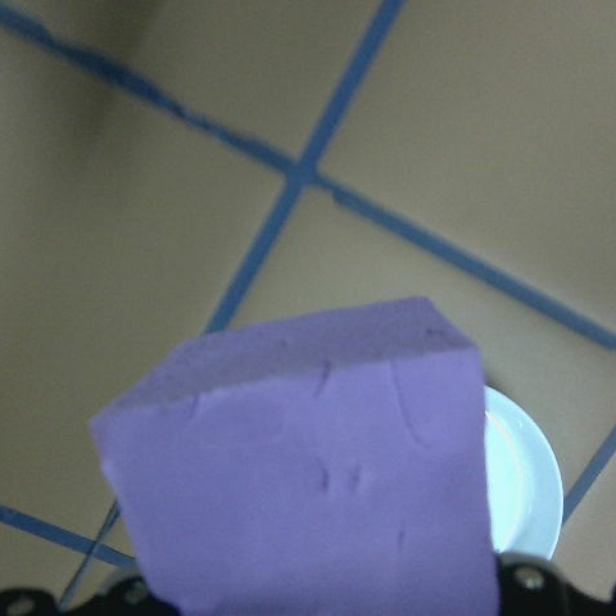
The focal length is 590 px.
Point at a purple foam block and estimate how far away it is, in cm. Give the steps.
Position in the image: (294, 465)
Opposite edges: (108, 479), (483, 454)
Apparent size = sqrt((483 - 108)^2 + (479 - 454)^2) = 376 px
Physical size: about 6.1 cm
Distance from the camera = focal length * physical size / apparent size = 590 * 6.1 / 376 = 9.6 cm
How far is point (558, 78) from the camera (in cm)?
30.5
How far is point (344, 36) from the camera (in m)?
0.290
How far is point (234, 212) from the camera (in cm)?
30.5
